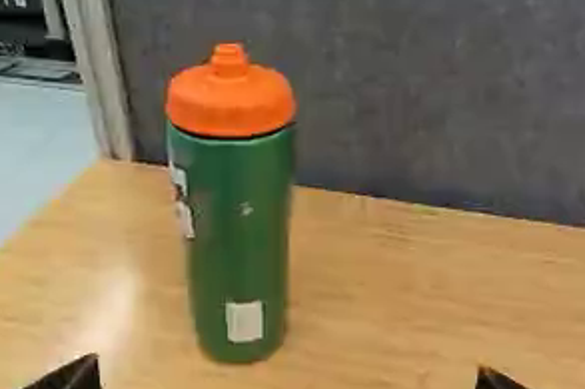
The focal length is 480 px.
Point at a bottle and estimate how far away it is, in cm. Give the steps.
Pixel: (240, 238)
Opposite edges: (176, 203), (290, 203)
Span in the image = 290 − 176 = 114 px
Actual span ≈ 6.6 cm
Depth = focal length × actual span / span in the image = 480 × 6.6 / 114 = 27.8 cm
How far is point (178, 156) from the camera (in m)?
0.259
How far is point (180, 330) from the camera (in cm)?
39.0
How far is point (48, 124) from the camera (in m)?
2.235
